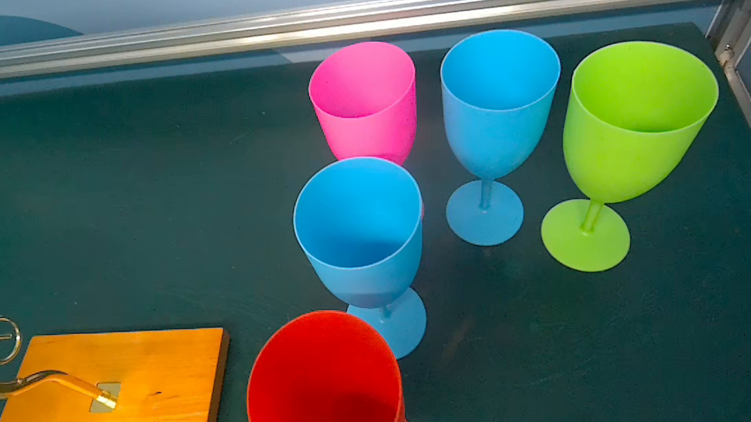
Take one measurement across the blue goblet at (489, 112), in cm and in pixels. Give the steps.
Physical size ~ 18.1 cm
Edge pixels: (458, 236), (510, 30)
Size in pixels = sqrt((510 - 458)**2 + (236 - 30)**2) = 212 px
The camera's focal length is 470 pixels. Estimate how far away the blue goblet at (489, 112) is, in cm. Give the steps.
Depth = focal length * physical size / size in pixels = 470 * 18.1 / 212 = 40.1 cm
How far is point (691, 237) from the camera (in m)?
0.415
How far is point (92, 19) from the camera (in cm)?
65.4
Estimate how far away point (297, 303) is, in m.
0.461
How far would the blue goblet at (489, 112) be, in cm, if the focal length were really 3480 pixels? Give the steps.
Depth = focal length * physical size / size in pixels = 3480 * 18.1 / 212 = 297.1 cm
